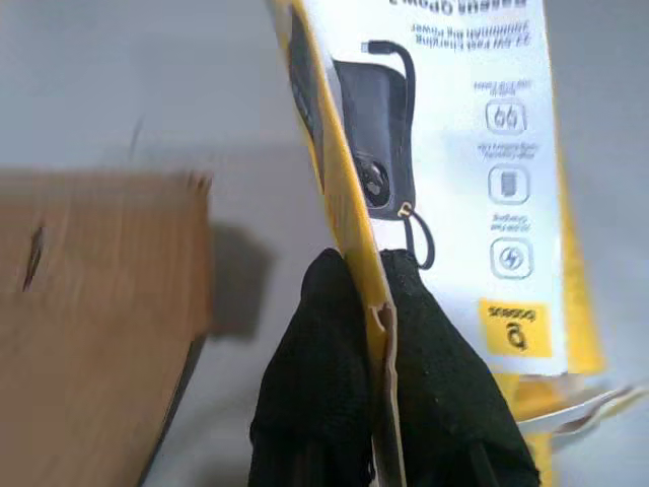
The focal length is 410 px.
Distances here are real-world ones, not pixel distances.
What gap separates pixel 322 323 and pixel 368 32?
94mm

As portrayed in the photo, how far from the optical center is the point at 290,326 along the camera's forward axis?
7.0 centimetres

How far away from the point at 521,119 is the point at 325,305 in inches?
3.79

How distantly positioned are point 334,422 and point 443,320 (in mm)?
25

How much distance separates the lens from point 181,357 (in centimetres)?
14.9

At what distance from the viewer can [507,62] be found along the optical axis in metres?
0.128

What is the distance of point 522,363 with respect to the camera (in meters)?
0.111

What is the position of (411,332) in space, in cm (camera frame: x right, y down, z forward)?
(1.3, 1.4, 6.4)

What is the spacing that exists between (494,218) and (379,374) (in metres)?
0.071

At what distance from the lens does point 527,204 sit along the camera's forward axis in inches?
4.72

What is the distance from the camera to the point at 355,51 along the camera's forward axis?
0.391 ft

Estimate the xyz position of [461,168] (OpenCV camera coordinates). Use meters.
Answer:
(0.041, -0.022, 0.123)

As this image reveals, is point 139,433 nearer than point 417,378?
No

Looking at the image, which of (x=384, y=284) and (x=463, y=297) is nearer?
(x=384, y=284)

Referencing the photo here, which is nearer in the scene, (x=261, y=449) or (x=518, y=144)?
(x=261, y=449)

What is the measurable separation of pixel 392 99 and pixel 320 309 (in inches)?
3.05

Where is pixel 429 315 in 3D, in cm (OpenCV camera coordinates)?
(1.7, 1.1, 6.7)

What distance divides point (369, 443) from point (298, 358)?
0.016 meters

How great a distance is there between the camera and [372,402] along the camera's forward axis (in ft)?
0.221

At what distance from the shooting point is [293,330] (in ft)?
0.223

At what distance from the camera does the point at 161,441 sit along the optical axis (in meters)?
0.139
